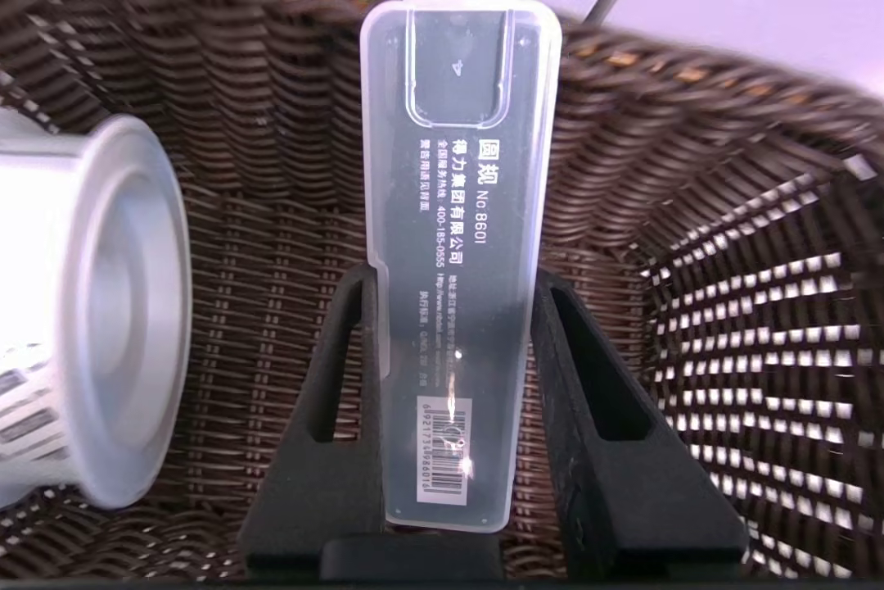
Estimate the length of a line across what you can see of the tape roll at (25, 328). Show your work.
True size: about 8.5 cm
Opposite edges: (39, 127), (39, 486)
Apparent size = 486 - 127 = 359 px
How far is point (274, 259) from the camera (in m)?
0.216
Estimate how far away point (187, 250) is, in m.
0.194
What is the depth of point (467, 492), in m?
0.156
